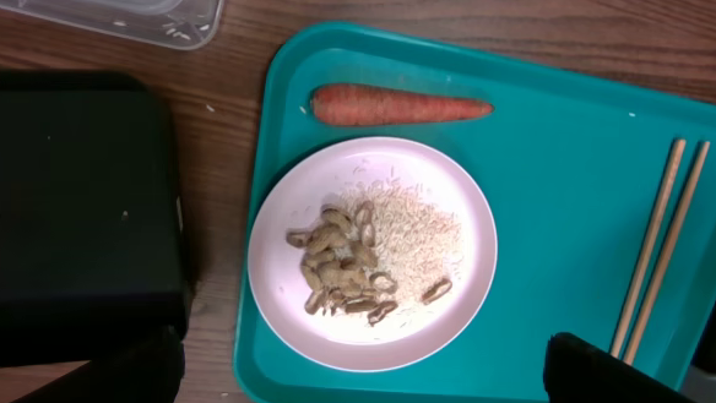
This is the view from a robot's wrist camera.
**Find the depth of the plate at (464, 290).**
32.1 centimeters

**How far is the point at (440, 175) from me, looking through this camera?**
29.3 centimeters

**Give me the depth of the point at (228, 322).**
31.7 centimeters

**The point at (630, 164) is further than the point at (304, 87) by how much?**
4.4 centimeters

